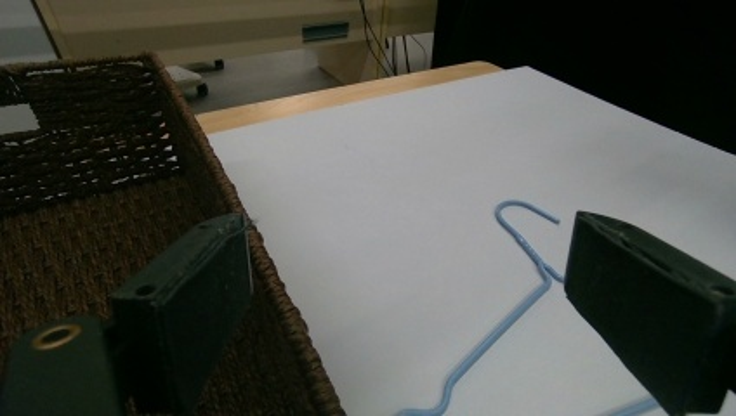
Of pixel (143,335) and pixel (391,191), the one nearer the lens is pixel (143,335).
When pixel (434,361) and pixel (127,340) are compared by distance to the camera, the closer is pixel (127,340).
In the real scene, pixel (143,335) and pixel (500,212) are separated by 35.2 cm, point to point.
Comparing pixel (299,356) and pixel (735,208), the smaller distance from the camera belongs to pixel (299,356).
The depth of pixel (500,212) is 36.9 cm.
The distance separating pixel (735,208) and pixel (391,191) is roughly 36.8 cm.
